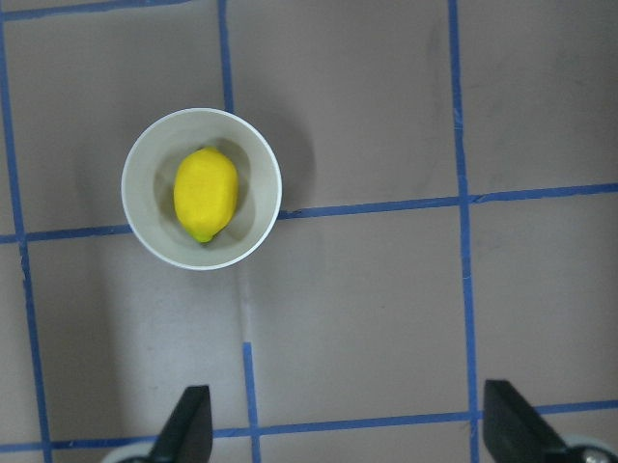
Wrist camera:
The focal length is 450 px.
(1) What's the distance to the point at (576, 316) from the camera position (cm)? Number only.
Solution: 49.2
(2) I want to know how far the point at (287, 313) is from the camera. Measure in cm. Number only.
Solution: 49.8
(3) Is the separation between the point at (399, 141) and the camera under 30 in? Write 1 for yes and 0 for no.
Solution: 1
